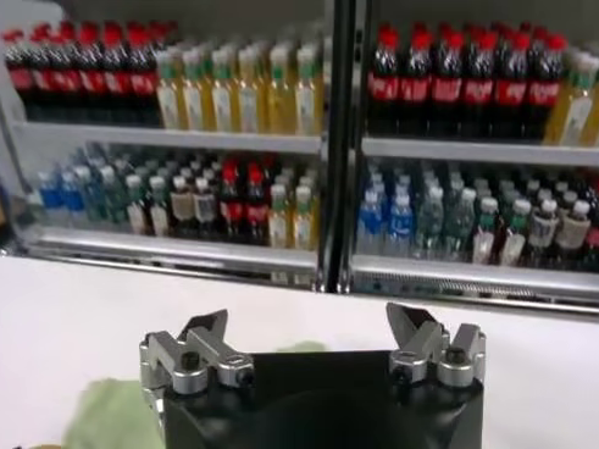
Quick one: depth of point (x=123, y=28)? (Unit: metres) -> 1.247 m
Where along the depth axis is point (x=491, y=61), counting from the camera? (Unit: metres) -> 0.905 m
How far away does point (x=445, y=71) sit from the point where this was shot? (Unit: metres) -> 0.925 m
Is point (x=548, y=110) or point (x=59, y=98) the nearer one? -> point (x=548, y=110)
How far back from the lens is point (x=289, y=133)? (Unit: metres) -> 1.040 m
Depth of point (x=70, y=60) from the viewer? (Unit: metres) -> 1.038 m
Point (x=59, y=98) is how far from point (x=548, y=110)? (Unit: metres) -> 1.253 m
